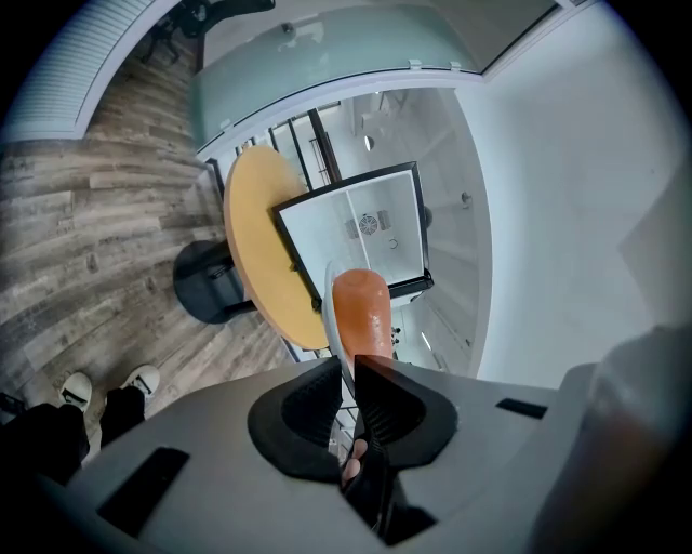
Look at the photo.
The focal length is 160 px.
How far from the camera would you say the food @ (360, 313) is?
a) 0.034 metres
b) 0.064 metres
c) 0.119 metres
c
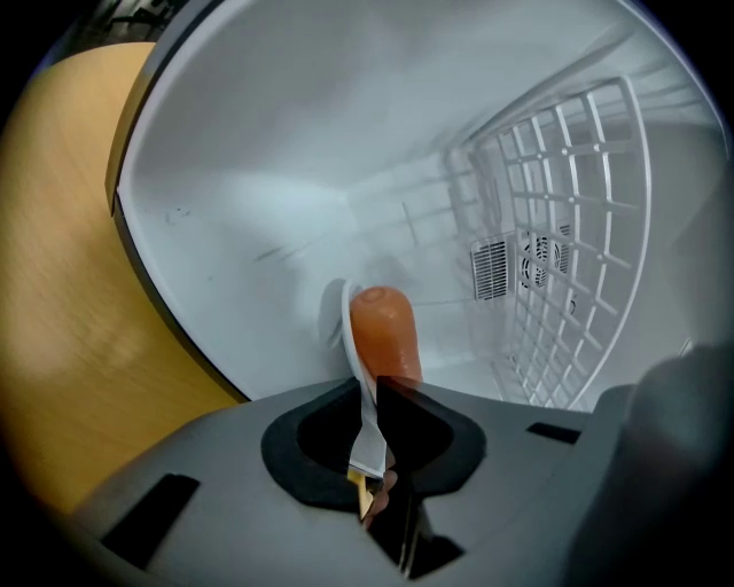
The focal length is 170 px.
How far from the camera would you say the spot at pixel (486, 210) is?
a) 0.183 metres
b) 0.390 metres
a
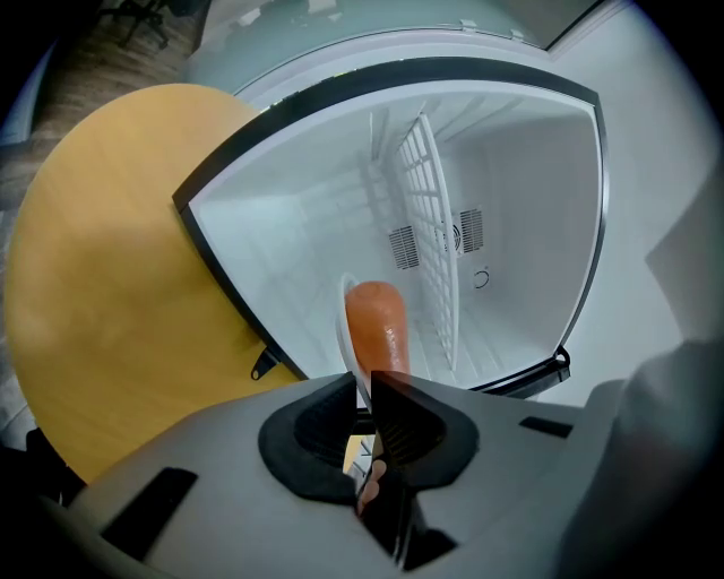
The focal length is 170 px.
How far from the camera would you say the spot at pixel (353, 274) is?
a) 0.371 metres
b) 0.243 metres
a
